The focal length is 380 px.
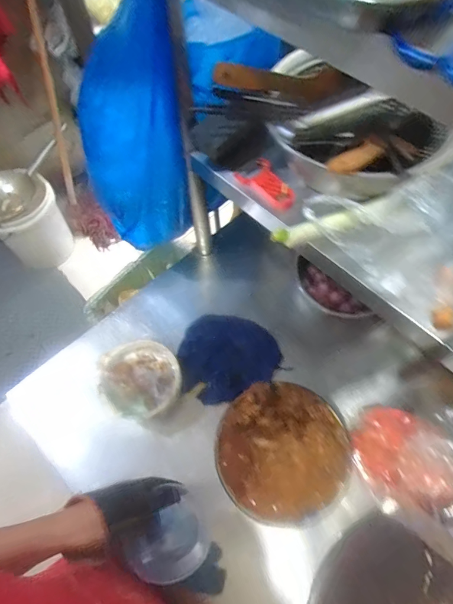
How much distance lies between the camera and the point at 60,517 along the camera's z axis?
460mm

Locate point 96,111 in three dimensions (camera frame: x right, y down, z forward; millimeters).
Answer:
(-189, -278, 550)

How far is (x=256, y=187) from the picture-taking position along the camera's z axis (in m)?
0.606

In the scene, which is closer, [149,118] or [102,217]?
[149,118]

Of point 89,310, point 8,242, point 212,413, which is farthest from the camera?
point 8,242

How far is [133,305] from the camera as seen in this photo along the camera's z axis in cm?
84.7

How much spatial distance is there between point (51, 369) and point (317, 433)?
1.723ft

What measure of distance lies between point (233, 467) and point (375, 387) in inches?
13.79

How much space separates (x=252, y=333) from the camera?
77.5 cm

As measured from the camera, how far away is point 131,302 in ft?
2.799

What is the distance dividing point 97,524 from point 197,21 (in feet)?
2.399

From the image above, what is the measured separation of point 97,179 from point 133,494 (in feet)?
1.660

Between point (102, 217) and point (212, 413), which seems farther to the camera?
point (102, 217)

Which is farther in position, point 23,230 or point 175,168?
point 23,230

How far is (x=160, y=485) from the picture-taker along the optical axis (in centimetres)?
53.5

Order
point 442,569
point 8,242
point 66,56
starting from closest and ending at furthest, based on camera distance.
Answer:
1. point 442,569
2. point 66,56
3. point 8,242

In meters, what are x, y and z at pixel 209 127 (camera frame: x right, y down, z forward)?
(-0.025, -0.253, 0.547)

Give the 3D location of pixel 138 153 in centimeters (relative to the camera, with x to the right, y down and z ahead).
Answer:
(-14.2, -24.0, 61.1)

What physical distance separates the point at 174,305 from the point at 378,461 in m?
0.517

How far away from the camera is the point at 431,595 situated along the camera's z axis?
536 mm

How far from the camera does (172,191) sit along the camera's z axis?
26.46 inches

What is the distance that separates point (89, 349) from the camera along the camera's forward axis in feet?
2.553

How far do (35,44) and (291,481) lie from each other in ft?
4.567
